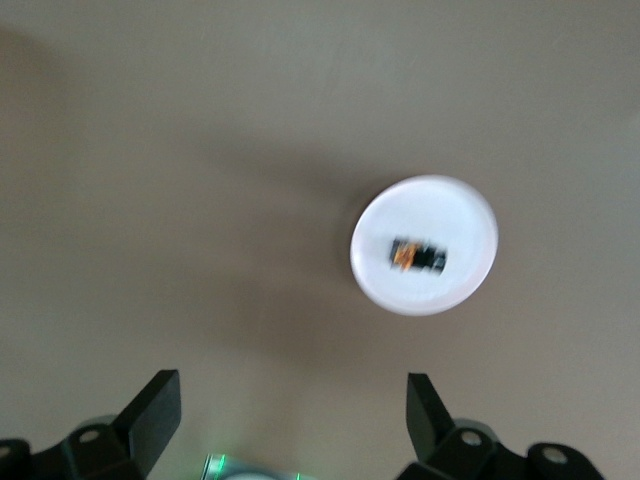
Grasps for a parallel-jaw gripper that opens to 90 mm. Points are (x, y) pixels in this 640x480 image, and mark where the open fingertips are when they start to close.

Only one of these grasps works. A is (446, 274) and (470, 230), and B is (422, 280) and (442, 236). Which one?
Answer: B

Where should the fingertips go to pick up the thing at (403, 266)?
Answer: [[388, 245], [451, 261]]

